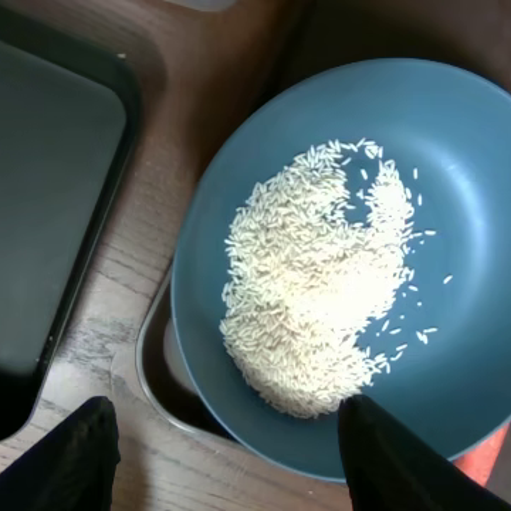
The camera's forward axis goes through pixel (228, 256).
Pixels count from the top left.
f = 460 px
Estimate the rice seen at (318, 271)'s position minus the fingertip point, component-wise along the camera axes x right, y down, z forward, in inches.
1.9, -1.0, 6.1
